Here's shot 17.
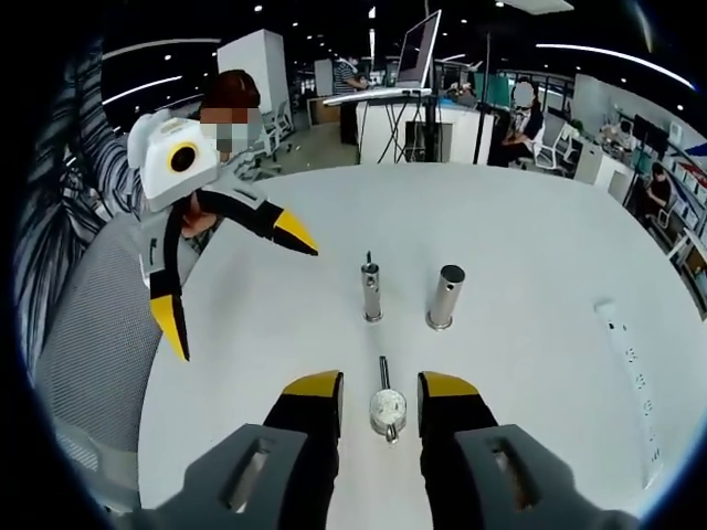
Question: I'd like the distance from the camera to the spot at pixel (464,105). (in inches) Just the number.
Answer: 69.3

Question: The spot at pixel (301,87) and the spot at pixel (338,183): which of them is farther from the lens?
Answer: spot at pixel (301,87)

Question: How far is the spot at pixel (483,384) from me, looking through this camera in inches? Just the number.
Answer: 6.4

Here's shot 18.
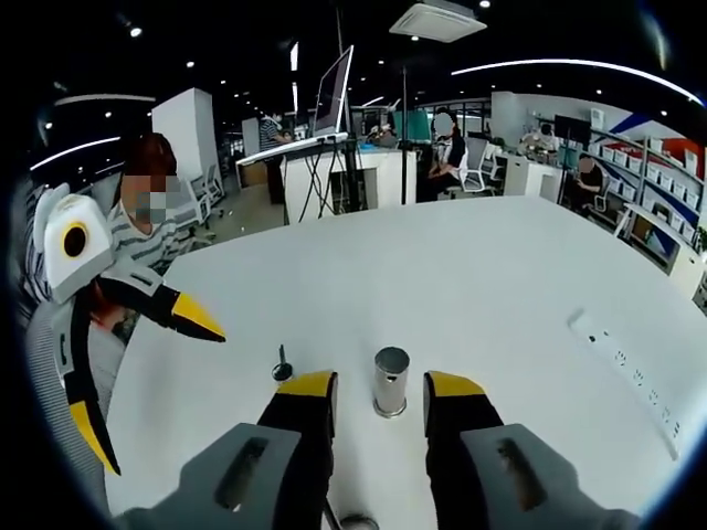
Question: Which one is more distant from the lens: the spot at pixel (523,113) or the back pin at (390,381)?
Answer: spot at pixel (523,113)

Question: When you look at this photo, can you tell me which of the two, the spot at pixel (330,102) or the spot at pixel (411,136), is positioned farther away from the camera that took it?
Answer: spot at pixel (411,136)

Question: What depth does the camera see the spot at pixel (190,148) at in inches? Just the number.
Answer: 100.1

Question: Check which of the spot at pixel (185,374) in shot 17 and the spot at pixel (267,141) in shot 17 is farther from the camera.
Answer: spot at pixel (267,141) in shot 17

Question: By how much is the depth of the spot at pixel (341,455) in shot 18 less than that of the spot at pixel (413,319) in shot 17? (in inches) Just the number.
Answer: 3.6

